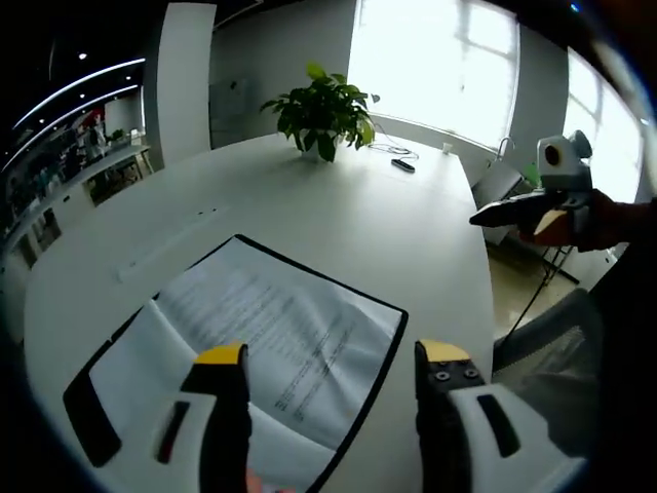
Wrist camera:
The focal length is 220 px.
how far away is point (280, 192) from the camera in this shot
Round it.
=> The z-distance from the camera to point (280, 192) is 0.53 m.
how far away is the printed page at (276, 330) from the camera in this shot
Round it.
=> The z-distance from the camera to the printed page at (276, 330) is 0.23 m.
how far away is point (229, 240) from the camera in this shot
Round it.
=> The z-distance from the camera to point (229, 240) is 0.36 m.
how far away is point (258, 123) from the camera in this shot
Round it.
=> The z-distance from the camera to point (258, 123) is 2.52 m.
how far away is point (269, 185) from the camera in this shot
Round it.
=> The z-distance from the camera to point (269, 185) is 0.56 m.
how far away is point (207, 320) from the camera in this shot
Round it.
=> The z-distance from the camera to point (207, 320) is 0.22 m.
